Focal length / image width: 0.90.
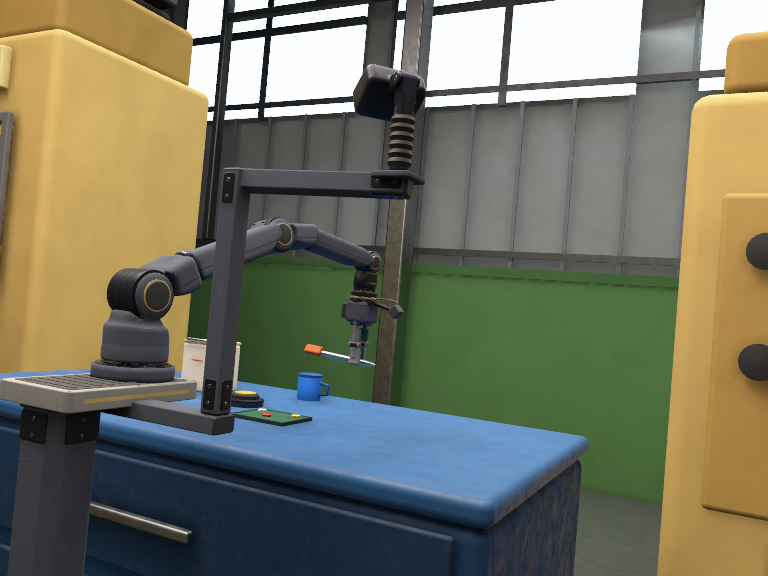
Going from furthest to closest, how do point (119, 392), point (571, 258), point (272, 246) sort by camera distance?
point (571, 258), point (272, 246), point (119, 392)

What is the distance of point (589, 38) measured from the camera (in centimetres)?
494.0

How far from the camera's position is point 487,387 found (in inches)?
201.47

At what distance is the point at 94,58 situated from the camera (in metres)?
3.336

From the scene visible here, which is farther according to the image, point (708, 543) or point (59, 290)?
point (59, 290)

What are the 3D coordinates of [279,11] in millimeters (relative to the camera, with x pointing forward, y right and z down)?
(5985, -904, -2391)

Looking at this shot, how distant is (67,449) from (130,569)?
22.27 inches

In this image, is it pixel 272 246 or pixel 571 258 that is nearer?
pixel 272 246

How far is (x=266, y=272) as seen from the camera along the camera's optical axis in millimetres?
6099

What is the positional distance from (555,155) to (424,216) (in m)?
1.114

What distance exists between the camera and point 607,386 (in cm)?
473.2

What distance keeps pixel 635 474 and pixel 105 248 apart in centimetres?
358.3

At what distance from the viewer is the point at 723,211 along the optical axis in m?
1.970

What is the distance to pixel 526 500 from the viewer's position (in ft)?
4.433

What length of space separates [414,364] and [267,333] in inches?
56.37

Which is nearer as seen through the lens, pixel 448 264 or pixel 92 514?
pixel 92 514

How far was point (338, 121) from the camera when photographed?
234.72 inches

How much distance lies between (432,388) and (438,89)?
2.341m

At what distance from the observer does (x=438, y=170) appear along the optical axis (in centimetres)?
550.5

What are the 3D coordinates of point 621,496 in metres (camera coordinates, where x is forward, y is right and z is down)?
(4.647, 1.595, 1.400)

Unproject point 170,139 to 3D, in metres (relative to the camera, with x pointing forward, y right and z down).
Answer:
(3.806, -1.174, -0.817)

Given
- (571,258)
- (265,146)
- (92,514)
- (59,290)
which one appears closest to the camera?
(92,514)

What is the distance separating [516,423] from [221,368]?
4.278m
